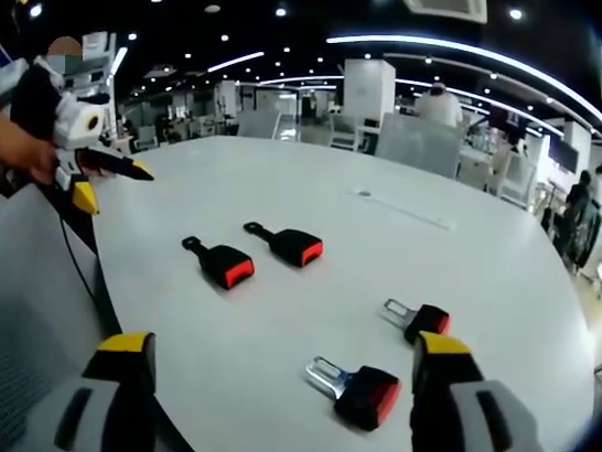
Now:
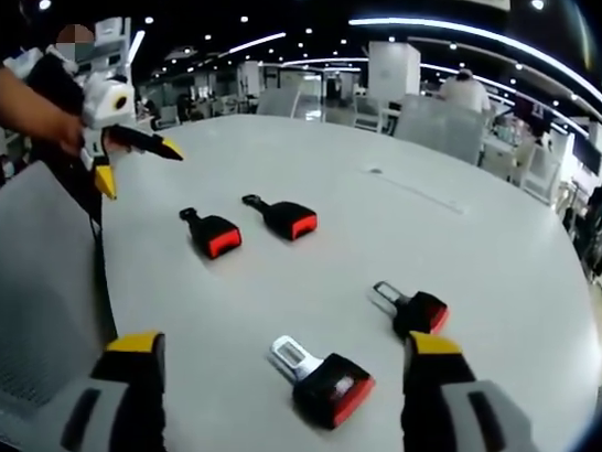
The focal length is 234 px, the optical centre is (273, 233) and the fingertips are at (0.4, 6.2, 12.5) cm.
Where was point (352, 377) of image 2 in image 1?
[385, 384]
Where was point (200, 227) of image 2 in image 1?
[208, 257]
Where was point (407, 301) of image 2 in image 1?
[414, 314]
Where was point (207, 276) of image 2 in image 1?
[226, 306]
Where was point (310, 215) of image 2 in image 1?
[316, 242]
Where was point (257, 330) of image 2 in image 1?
[284, 353]
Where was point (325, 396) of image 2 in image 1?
[366, 402]
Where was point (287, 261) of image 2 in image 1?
[299, 287]
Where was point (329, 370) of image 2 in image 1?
[364, 381]
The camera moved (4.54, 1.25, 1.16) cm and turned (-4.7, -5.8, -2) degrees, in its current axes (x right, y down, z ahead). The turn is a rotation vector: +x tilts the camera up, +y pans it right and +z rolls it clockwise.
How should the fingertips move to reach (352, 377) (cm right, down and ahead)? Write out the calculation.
In image 1: (385, 384)
Lens distortion: too large to triangulate
Depth ≈ 13.4 cm
Right of the camera ≈ 5.5 cm
Down from the camera ≈ 10.0 cm
From the fingertips = (right, down, depth) - fingertips = (5.5, 10.0, 13.4) - (0.4, 6.2, 12.5) = (5.1, 3.8, 0.9) cm
If I closed now, would that point be between the fingertips? no
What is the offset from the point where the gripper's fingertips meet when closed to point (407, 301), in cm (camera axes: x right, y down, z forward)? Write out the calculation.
In image 1: (414, 314)
Lens distortion: too large to triangulate
Depth ≈ 19.6 cm
Right of the camera ≈ 13.1 cm
Down from the camera ≈ 6.7 cm
From the fingertips = (right, down, depth) - fingertips = (13.1, 6.7, 19.6) - (0.4, 6.2, 12.5) = (12.7, 0.5, 7.1) cm
If I closed now, would that point be between the fingertips? no
